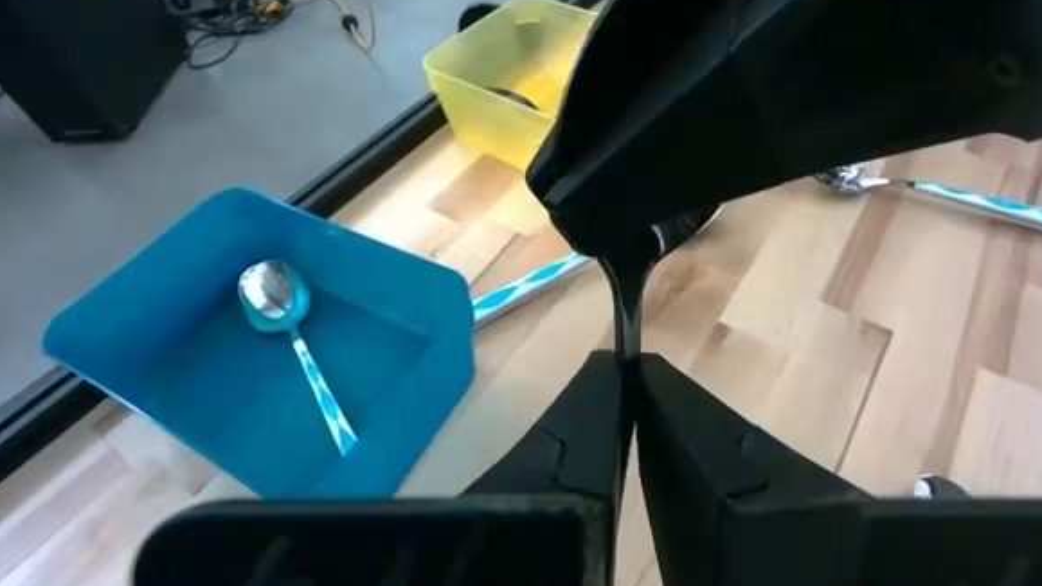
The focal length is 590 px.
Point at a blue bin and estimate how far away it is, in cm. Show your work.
Pixel: (155, 335)
Edges: (196, 448), (343, 228)
Size in the image = sqrt((343 - 196)**2 + (448 - 228)**2) = 265 px
True size ~ 13.9 cm
Distance = focal length * true size / size in the image = 590 * 13.9 / 265 = 30.9 cm
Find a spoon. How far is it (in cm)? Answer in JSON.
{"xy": [270, 286], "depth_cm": 34.9}
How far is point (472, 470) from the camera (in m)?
0.292
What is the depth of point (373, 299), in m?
0.346
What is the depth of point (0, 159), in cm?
192.9
